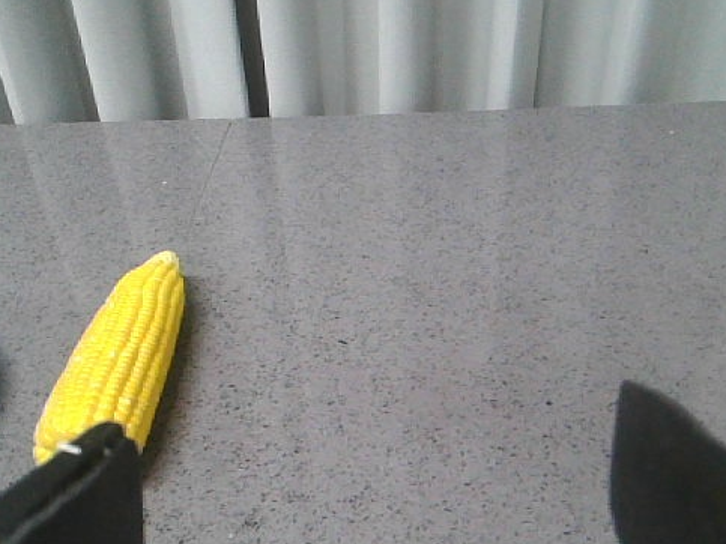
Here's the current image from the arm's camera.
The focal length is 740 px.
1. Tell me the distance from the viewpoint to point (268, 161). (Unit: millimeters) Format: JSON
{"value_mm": 664}
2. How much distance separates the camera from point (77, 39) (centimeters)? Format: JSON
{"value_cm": 73.4}
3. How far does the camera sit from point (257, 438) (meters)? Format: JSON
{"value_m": 0.387}
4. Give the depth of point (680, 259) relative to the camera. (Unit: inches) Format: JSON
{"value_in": 20.1}
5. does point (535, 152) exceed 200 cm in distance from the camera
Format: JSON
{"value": false}
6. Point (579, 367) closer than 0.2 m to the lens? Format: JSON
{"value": false}
